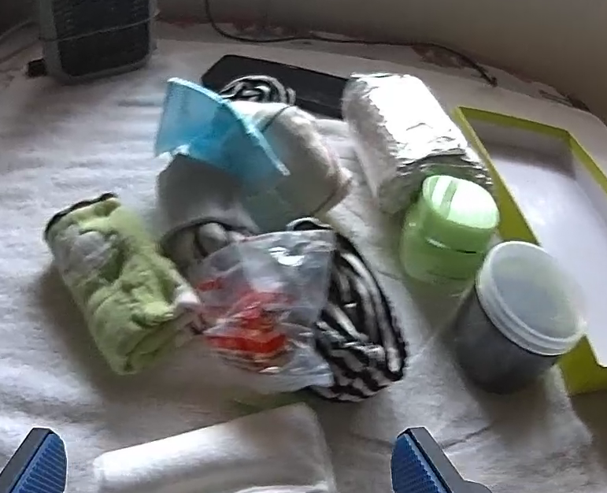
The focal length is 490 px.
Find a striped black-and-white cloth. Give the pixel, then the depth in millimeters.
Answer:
[357, 319], 238 millimeters

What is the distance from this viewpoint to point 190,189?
0.270m

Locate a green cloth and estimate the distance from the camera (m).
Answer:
(117, 279), 0.239 m

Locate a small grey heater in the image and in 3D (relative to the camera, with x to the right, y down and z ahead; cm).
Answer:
[98,16], at (-18.3, -22.5, 39.5)

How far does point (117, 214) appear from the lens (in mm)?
267

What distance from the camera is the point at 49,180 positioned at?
0.326m

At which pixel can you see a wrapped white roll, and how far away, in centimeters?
[408, 134], 32.3 centimeters

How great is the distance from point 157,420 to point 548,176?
0.414 m

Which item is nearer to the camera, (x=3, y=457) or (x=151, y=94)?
(x=3, y=457)

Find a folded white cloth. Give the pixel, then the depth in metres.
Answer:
(216, 482), 0.182 metres

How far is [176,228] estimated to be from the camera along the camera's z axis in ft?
0.833

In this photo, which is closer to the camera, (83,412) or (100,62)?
(83,412)

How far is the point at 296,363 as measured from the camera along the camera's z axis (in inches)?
8.08

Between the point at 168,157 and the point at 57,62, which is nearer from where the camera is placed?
the point at 168,157

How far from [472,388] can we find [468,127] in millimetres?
235

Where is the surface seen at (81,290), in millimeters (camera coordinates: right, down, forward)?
(-118, 22, 238)

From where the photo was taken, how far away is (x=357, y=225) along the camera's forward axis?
1.112 feet

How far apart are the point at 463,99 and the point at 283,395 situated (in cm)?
44.1

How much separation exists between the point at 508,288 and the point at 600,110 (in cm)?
65.8

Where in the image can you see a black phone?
(283, 79)

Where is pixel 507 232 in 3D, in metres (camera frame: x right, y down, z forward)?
(0.155, -0.013, 0.345)

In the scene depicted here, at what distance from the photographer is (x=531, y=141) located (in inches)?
18.05

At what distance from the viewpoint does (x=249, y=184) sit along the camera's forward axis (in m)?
0.285
